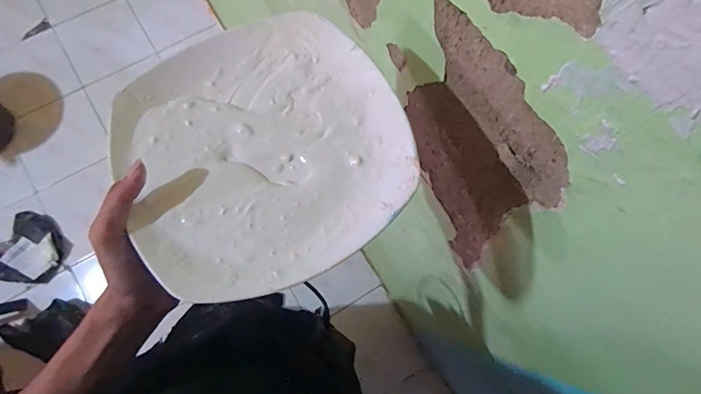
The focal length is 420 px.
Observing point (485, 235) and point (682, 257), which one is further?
point (485, 235)

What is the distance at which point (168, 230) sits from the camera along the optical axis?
1.051 ft

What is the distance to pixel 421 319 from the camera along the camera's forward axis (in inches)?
56.51

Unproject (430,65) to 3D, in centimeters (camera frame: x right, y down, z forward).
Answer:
(8.2, -13.5, 42.7)

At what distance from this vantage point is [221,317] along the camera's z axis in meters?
0.537

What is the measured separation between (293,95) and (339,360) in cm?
35.6

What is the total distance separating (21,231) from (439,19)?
62.44 inches

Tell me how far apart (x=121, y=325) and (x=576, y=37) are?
0.392 m

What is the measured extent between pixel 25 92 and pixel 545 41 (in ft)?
6.003

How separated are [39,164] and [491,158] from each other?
1626 mm

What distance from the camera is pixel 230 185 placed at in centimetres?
33.8

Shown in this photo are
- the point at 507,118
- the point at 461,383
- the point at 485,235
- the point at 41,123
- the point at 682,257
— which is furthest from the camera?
the point at 41,123

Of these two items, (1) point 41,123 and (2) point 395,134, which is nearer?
(2) point 395,134

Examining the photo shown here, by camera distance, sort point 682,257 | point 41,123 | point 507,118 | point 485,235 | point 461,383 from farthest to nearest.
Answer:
1. point 41,123
2. point 461,383
3. point 485,235
4. point 507,118
5. point 682,257

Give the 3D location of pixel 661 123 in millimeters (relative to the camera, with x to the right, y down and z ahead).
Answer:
(179, -43, 244)

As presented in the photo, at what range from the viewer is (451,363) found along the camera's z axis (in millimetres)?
1420

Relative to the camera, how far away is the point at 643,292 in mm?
336

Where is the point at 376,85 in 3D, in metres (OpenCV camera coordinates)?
(0.022, -0.095, 0.352)

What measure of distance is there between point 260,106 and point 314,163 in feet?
0.243

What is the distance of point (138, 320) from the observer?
342mm

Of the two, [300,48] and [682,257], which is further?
[300,48]

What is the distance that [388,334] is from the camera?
145.1 centimetres

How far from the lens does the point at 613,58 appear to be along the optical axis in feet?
0.811
